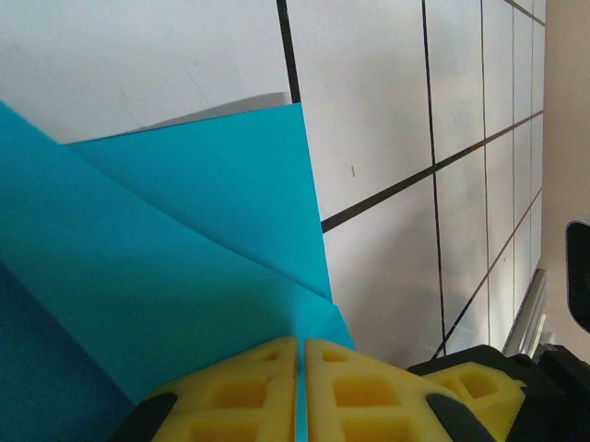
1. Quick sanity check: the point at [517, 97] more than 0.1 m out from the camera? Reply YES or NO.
YES.
